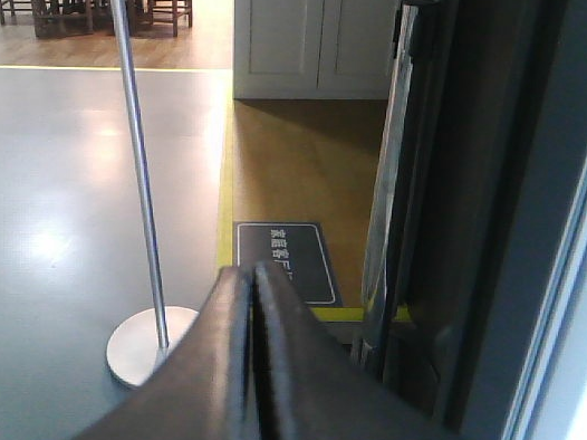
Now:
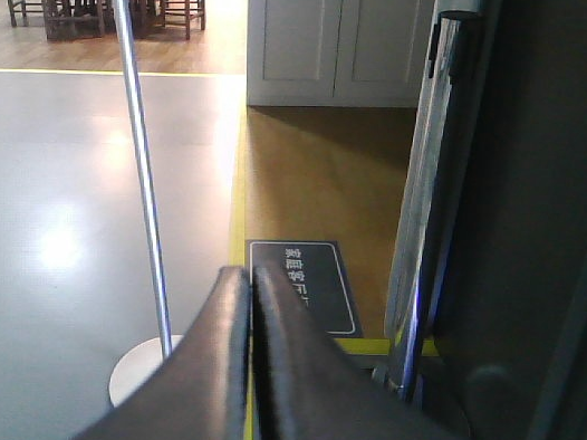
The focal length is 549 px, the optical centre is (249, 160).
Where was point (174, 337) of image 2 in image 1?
[167, 309]
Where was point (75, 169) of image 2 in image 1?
[67, 159]
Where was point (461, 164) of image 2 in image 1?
[428, 141]
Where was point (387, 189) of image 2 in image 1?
[367, 174]
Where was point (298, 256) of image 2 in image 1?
[283, 236]
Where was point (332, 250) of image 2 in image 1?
[314, 231]
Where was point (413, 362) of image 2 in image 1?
[384, 325]
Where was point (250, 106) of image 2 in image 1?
[237, 99]
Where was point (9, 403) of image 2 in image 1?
[11, 370]
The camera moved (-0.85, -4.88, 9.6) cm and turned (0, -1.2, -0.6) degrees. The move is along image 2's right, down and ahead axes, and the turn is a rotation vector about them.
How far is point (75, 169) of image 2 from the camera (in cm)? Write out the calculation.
In image 1: (67, 159)
Lens distortion: small
With the camera's turn undone = (67, 159) rotated by (0, 1.2, 0.6) degrees = (80, 157)
Shift in y = 157 − 169 = -12 px
Pixels from centre = 157 − 160 = -3 px
Depth = (focal length × move down − pixels from centre × move ahead) / shift = (549 × (-4.88) − (-3) × 9.6) / (-12) = (-2679.12 − (-28.8)) / (-12) = -2650.32 / (-12) = 220.9 cm
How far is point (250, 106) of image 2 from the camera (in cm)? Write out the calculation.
In image 1: (237, 99)
Lens distortion: small
With the camera's turn undone = (237, 99) rotated by (0, 1.2, 0.6) degrees = (249, 99)
Shift in y = 99 − 106 = -7 px, too small to triangulate
Depth by eye ≈ 291.9 cm
